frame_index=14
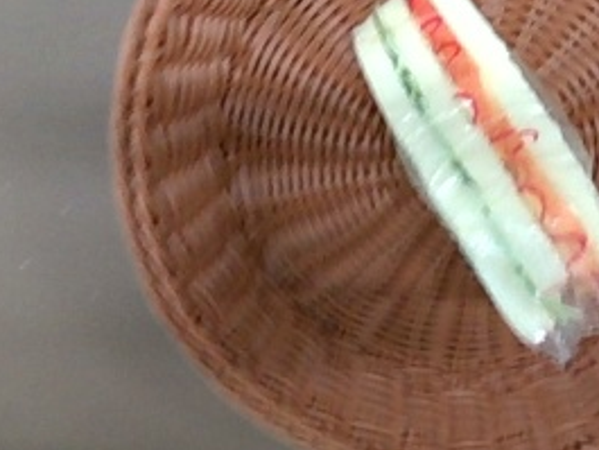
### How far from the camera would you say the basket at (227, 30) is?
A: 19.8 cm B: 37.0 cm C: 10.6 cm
B

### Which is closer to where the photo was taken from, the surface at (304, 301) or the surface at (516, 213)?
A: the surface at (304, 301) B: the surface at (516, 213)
B

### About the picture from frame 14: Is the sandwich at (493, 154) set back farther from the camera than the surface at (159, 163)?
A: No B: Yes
A

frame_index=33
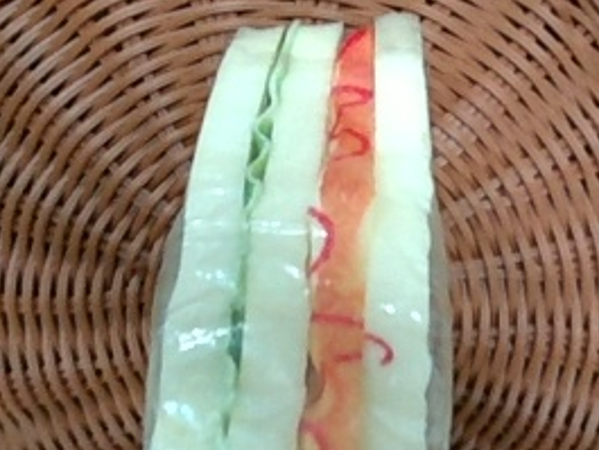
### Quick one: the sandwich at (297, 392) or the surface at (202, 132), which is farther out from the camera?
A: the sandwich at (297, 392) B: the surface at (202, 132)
B

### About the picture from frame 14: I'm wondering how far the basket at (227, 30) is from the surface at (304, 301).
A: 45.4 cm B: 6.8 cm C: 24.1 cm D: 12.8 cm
D

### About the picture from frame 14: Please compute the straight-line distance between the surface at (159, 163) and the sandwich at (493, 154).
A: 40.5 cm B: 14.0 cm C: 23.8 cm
B

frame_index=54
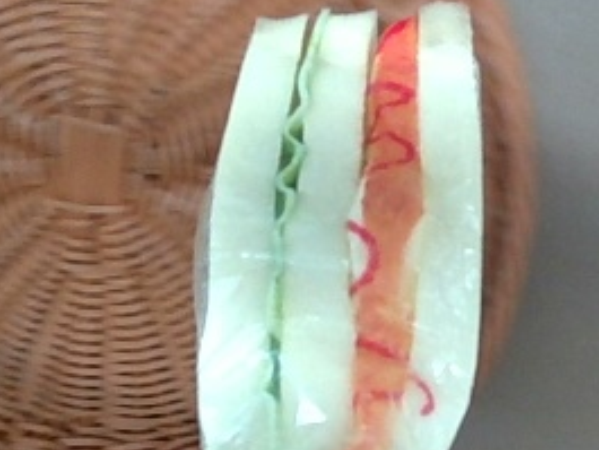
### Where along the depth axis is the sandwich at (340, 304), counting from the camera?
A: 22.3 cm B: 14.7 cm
B

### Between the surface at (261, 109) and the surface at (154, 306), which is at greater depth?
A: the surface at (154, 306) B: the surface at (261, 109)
A

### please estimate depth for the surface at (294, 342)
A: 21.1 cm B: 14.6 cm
B

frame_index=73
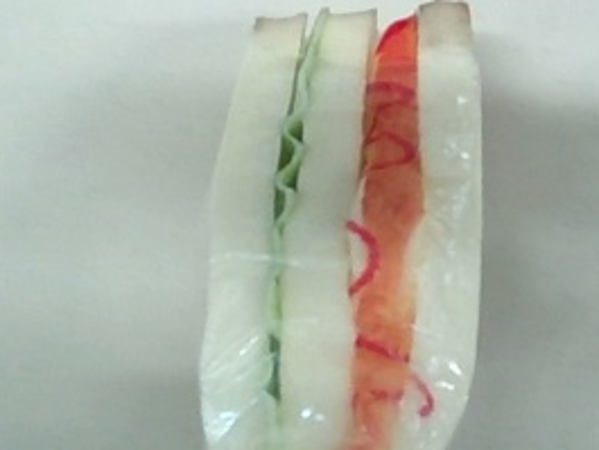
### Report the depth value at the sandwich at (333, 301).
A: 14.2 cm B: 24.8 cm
A

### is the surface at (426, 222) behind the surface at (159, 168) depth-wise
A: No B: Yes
A

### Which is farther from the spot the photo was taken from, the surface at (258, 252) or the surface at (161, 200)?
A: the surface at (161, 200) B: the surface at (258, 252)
A

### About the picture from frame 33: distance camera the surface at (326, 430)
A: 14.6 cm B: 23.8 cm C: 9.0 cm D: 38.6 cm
A

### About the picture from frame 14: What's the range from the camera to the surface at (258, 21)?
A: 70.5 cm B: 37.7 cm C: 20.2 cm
B

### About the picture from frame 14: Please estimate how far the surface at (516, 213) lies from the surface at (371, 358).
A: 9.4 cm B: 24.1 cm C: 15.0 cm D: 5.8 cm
C

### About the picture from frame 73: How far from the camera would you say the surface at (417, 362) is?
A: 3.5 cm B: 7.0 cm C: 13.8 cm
C

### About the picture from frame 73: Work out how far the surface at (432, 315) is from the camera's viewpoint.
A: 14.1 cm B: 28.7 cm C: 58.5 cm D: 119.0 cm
A

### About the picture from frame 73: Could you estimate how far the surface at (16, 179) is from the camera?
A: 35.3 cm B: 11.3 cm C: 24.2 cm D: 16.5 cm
C

